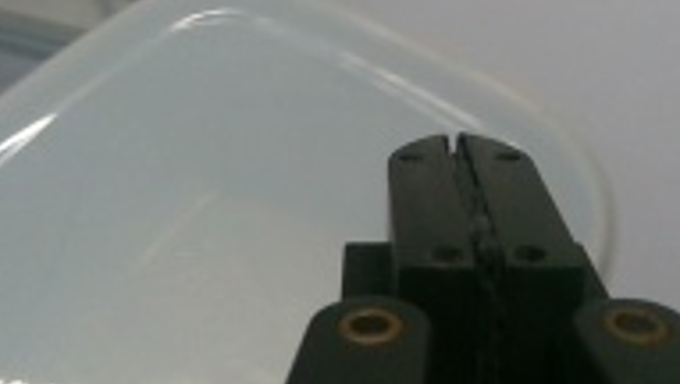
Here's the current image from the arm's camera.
Operator: I'm checking: point column 560, row 80 further than 50 centimetres from the camera? Return a boolean.
Robot: false
Operator: How far off is point column 94, row 83 from whoever took this picture? Roughly is fine. Say it as you would aloud.
Robot: twenty-four centimetres
Operator: Where in the image can you see the tub? Answer skip if you can't see it.
Robot: column 133, row 264
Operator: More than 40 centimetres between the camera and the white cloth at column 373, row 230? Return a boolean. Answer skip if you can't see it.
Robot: skip
